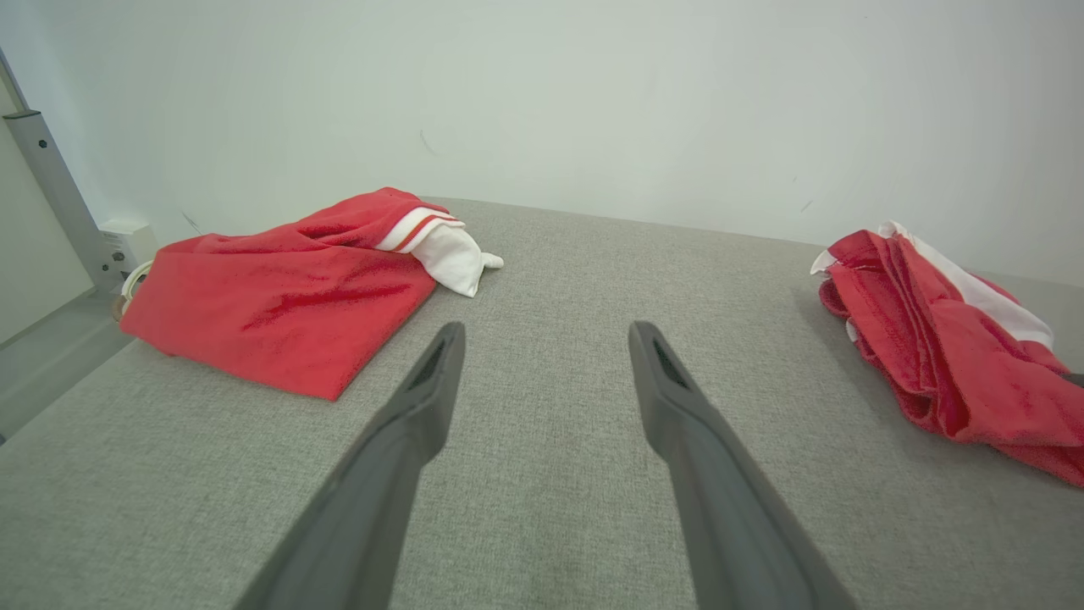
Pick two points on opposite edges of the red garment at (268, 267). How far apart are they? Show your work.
Physical span ≈ 15.1 cm
Opposite edges: (183, 240), (411, 313)
Span in pixels = √((411 - 183)² + (313 - 240)²) = 239 px
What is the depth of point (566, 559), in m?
0.157
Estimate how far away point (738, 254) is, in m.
0.380
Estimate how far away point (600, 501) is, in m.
0.175
